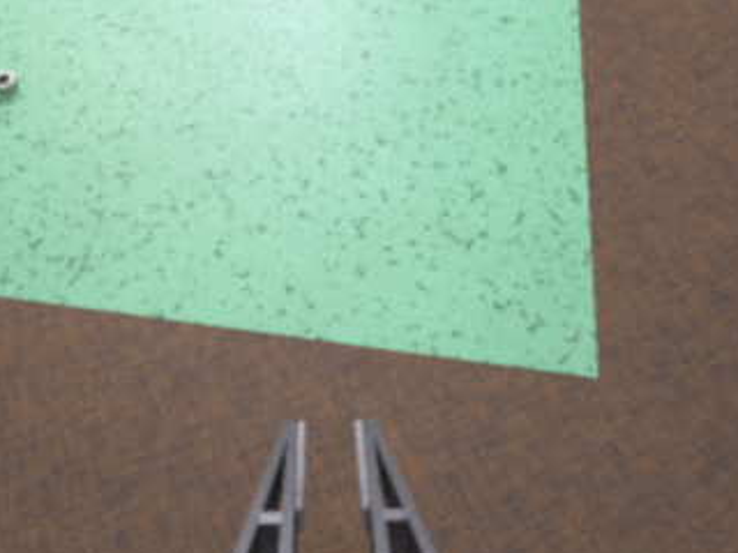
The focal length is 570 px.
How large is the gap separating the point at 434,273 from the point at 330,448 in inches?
3.07

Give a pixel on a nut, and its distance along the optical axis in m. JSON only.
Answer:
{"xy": [5, 84], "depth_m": 0.249}

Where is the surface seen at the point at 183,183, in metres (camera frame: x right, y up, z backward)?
(-0.080, 0.040, -0.238)

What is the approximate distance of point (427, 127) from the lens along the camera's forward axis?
0.839 feet

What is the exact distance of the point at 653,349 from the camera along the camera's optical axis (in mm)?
218

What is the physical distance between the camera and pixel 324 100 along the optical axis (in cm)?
26.0

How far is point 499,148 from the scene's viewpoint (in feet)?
0.829

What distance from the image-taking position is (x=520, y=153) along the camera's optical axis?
0.252 m

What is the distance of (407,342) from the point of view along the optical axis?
0.214 m

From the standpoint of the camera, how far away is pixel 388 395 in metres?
0.205

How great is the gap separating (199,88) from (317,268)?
10.9 cm

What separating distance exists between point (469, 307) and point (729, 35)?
0.197 metres

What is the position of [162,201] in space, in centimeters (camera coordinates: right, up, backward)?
(-8.7, 3.2, -23.3)

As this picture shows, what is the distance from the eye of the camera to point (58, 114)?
9.84 inches
